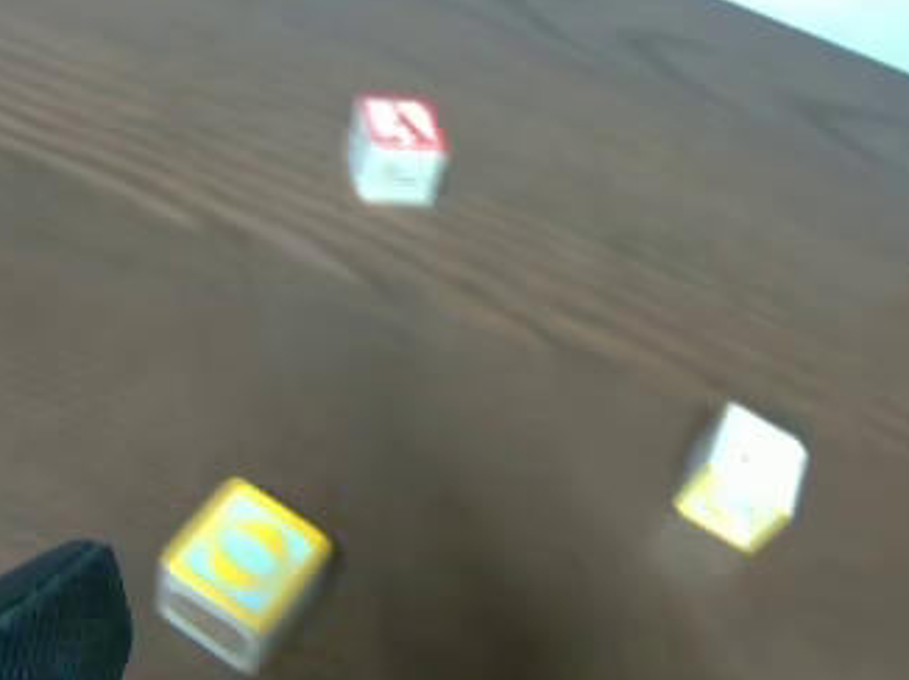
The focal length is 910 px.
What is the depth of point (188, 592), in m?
0.22
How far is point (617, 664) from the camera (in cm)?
26.9
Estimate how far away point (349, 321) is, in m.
0.32
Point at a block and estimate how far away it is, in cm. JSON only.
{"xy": [243, 555], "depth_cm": 22.3}
